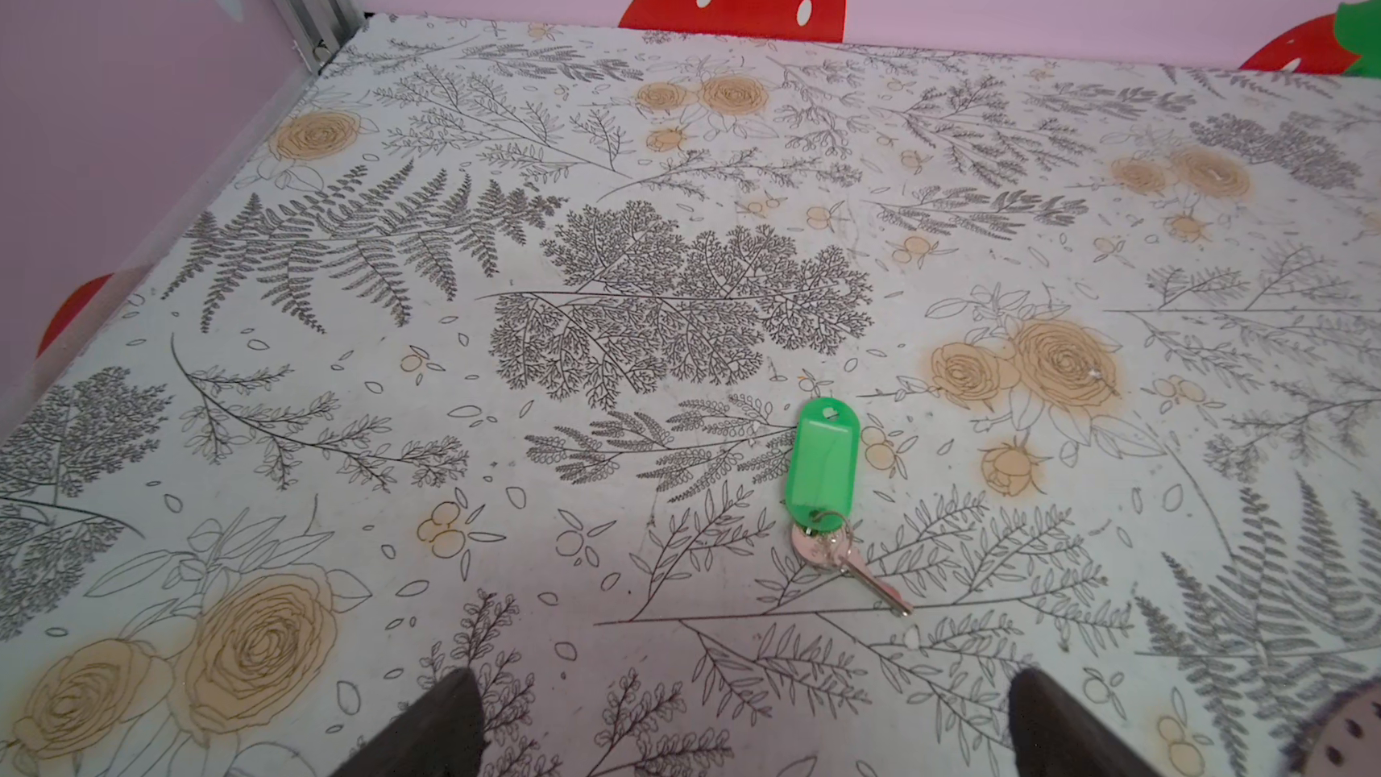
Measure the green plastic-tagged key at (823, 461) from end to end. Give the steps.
Real span ≈ 4.8 cm
Endpoints: (814, 532), (832, 398)
Span in the image = √((832 - 814)² + (532 - 398)²) = 135 px
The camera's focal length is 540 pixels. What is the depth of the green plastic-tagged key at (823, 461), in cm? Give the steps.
Depth = focal length · real span / span in the image = 540 · 4.8 / 135 = 19.2 cm
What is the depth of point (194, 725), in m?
0.14
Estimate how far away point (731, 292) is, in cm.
22.8
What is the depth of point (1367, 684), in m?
0.16
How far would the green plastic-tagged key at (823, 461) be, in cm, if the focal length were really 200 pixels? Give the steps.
Depth = focal length · real span / span in the image = 200 · 4.8 / 135 = 7.1 cm
